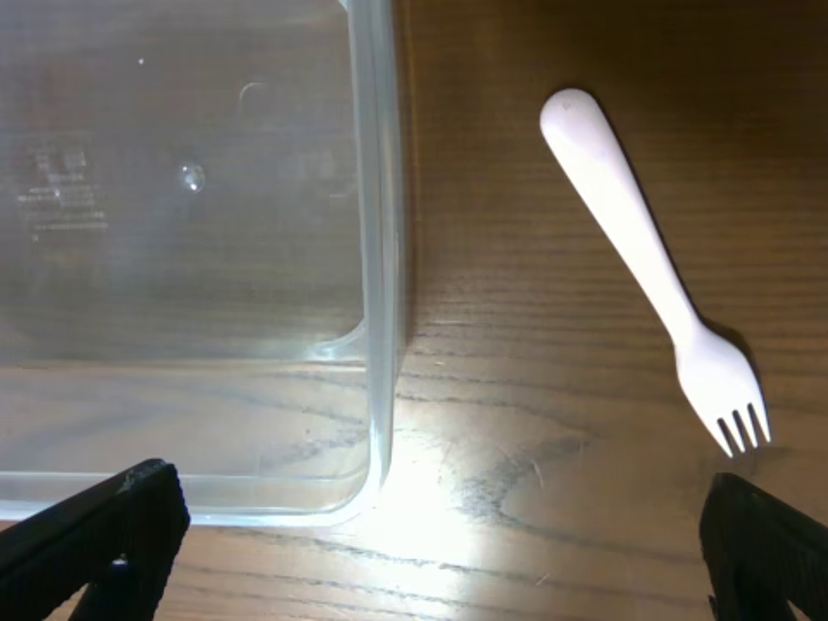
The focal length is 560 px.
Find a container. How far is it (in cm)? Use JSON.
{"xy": [147, 304], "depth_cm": 24.3}
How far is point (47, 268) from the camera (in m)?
0.244
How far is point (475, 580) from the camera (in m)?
0.253
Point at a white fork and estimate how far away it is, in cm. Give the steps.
Position in the image: (718, 378)
Edges: (560, 91), (753, 446)
Apparent size = √((753 - 560)² + (446 - 91)²) = 404 px
Actual size ≈ 16.0 cm
Depth = focal length · actual size / apparent size = 560 · 16.0 / 404 = 22.2 cm
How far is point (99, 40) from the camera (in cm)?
22.2
